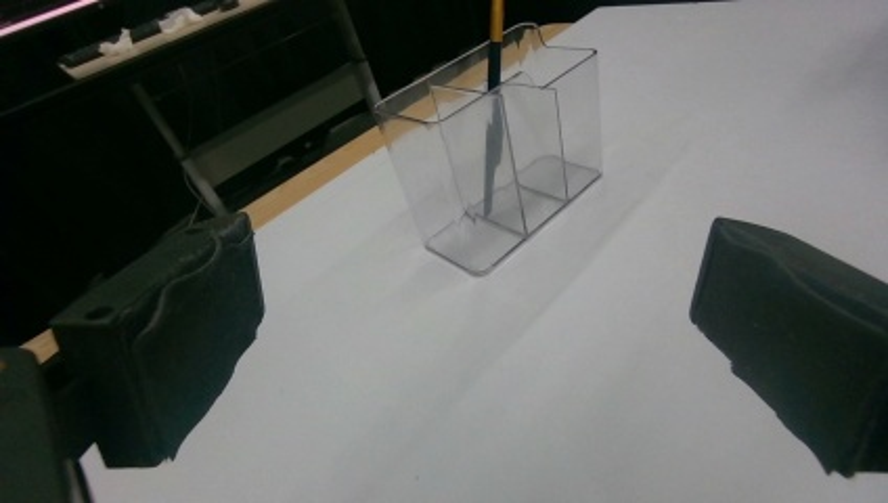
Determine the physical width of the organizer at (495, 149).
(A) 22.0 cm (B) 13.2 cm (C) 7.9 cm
B
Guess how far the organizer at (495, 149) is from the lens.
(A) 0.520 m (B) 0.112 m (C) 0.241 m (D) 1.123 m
C
